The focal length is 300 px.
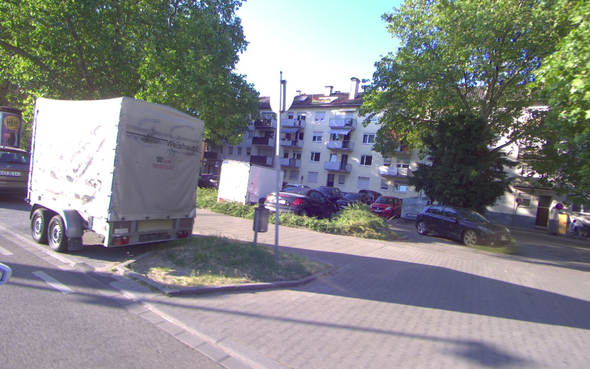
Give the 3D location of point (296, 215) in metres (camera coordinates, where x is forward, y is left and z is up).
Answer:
(11.04, 0.00, -0.79)

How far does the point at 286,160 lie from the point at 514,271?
37.3 meters

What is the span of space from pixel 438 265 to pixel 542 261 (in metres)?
6.01

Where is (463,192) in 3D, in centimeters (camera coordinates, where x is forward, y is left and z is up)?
(1884, -1039, 4)

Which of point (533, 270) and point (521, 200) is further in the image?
point (521, 200)

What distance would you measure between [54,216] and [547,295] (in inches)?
364

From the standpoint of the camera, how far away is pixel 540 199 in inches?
1203

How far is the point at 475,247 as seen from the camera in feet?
39.1

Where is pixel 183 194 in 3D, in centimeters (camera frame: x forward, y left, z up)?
(551, 204, -2)

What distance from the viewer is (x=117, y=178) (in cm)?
450

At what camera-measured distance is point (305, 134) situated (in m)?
44.0

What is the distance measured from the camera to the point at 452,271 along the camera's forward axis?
269 inches

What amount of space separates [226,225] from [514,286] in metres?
7.27

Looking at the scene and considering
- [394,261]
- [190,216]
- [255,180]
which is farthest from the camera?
[255,180]

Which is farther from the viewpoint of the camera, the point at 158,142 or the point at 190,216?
the point at 190,216

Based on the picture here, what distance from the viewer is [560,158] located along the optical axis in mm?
20552

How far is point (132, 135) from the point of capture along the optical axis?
15.1 feet

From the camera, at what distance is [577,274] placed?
8.26 metres

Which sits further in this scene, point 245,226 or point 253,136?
point 253,136

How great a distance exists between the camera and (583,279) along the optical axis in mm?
7622

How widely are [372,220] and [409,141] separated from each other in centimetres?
2092

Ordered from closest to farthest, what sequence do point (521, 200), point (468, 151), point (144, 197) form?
point (144, 197)
point (468, 151)
point (521, 200)

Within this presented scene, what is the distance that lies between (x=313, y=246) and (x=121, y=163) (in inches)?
185
